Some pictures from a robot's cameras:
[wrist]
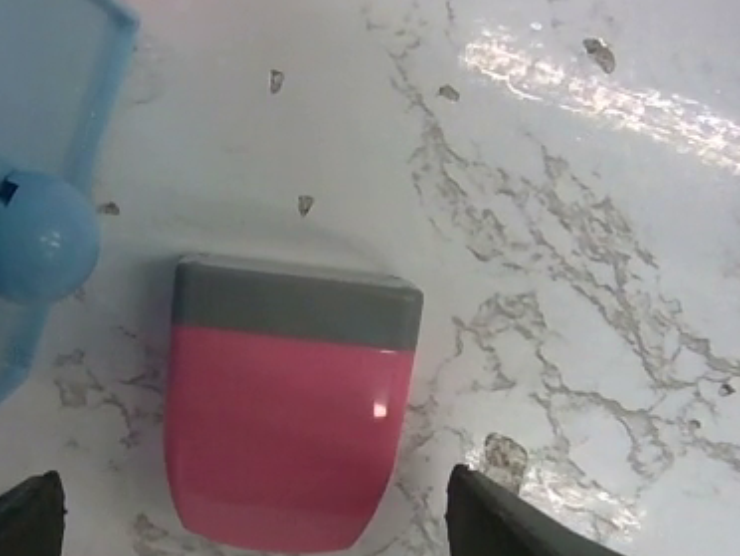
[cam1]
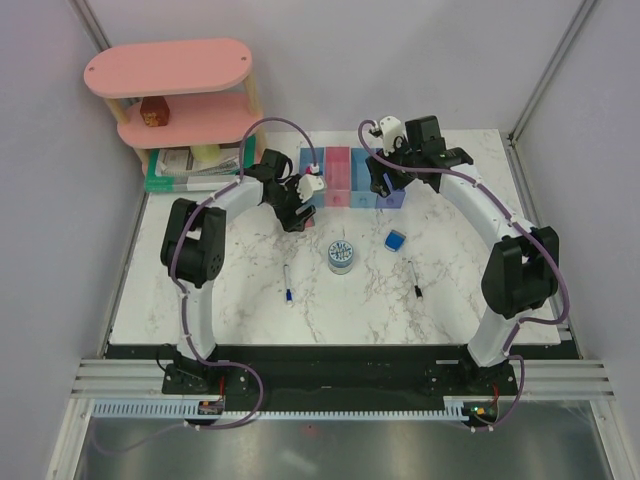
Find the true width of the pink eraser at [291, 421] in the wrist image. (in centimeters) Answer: 4.2 cm.
